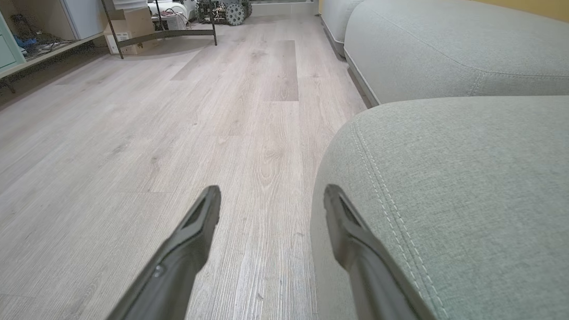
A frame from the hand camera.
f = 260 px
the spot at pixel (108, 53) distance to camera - 2.01 m.
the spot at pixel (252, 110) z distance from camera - 1.13 m.
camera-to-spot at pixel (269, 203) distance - 0.70 m.
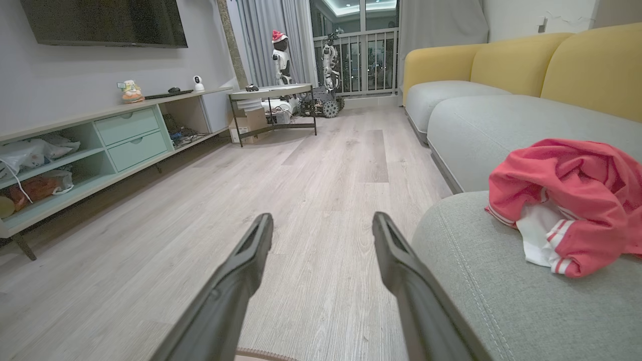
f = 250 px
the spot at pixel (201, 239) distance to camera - 1.05 m.
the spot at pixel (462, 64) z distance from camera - 2.48 m.
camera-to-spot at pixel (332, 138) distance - 2.31 m.
